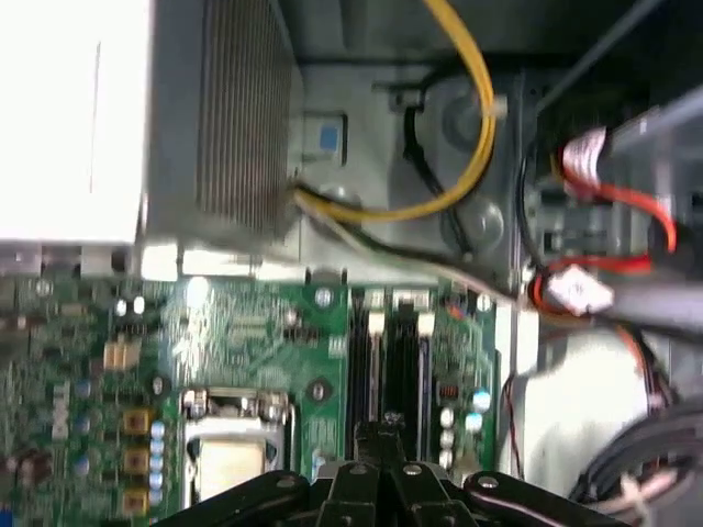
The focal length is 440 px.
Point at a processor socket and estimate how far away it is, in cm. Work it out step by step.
Position in the image: (237, 430)
Opposite edges: (183, 447), (294, 447)
Size in pixels = 294 - 183 = 111 px
Physical size ≈ 5.0 cm
Distance = focal length × physical size / size in pixels = 440 × 5.0 / 111 = 19.8 cm
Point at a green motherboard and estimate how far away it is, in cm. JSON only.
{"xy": [152, 394], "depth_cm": 20.2}
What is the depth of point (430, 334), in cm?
17.8
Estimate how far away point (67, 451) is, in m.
0.203
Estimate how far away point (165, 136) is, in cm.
6.6
